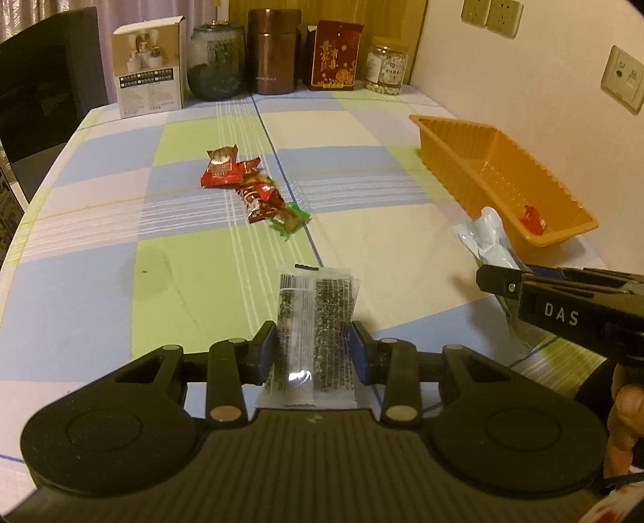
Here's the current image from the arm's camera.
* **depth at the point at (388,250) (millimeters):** 297
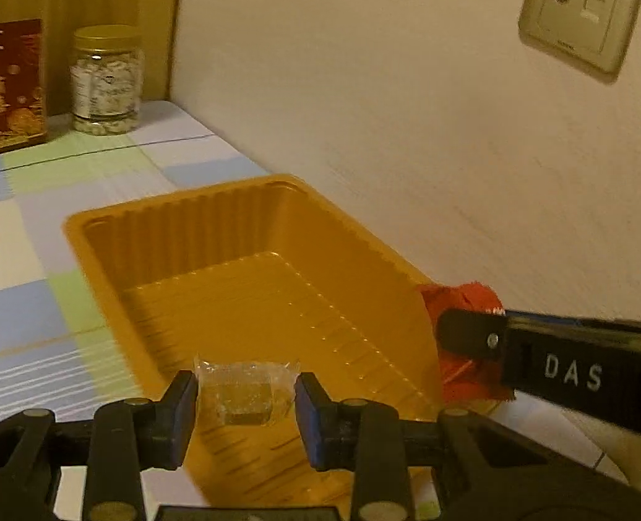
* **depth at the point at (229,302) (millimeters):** 359
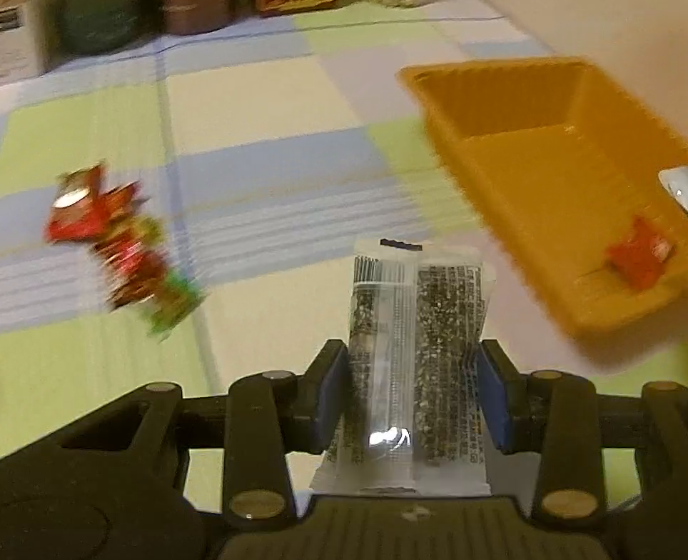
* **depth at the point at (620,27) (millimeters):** 471
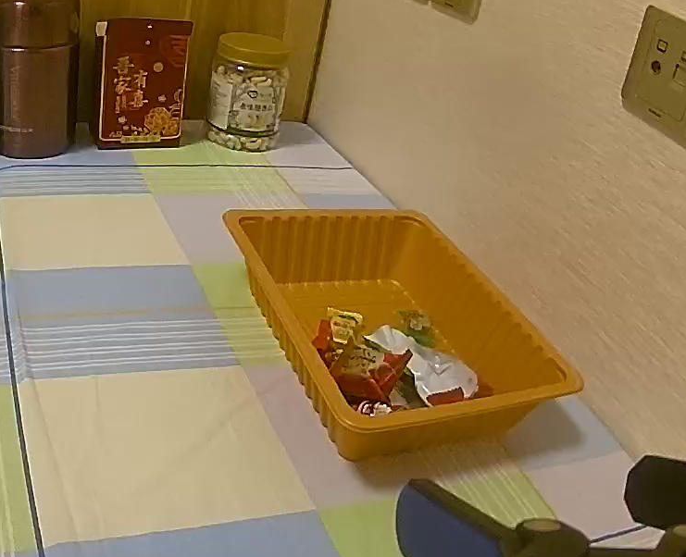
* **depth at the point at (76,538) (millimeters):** 357
